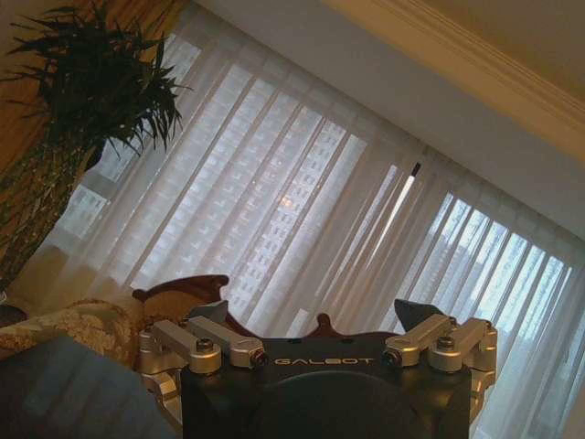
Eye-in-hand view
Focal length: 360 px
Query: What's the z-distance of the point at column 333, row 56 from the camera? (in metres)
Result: 1.96 meters
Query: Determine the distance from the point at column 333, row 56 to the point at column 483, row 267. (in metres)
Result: 1.79 meters
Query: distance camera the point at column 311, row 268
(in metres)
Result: 2.40 meters
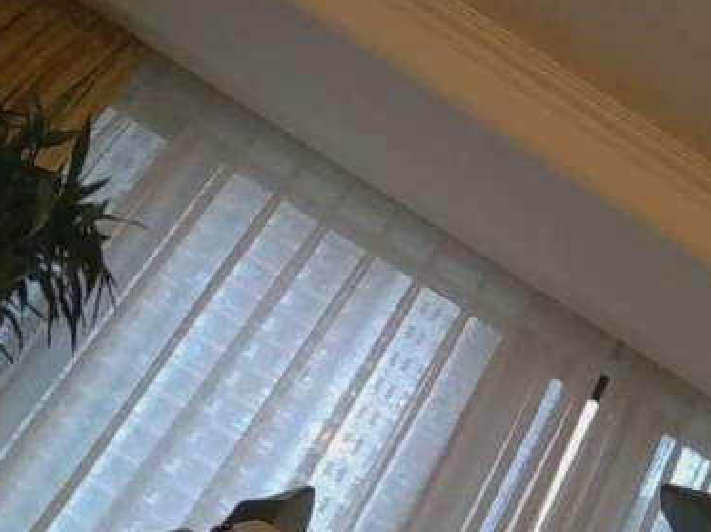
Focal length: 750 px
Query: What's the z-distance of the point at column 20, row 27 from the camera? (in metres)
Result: 2.49 meters
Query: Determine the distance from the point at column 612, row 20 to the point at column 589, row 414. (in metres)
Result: 1.39 meters
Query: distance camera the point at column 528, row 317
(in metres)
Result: 2.58 meters
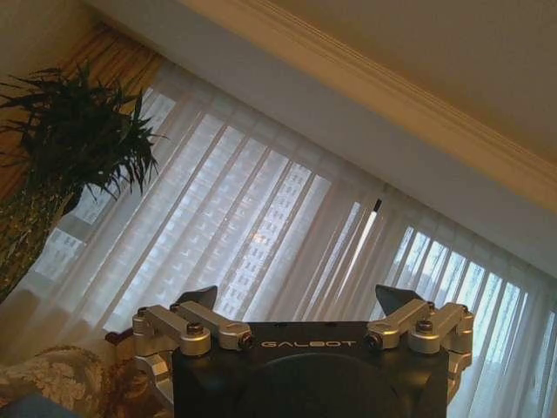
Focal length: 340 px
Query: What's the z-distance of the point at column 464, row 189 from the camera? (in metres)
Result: 1.99 meters
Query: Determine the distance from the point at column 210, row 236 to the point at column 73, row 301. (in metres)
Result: 0.95 meters
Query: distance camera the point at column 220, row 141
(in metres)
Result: 2.51 meters
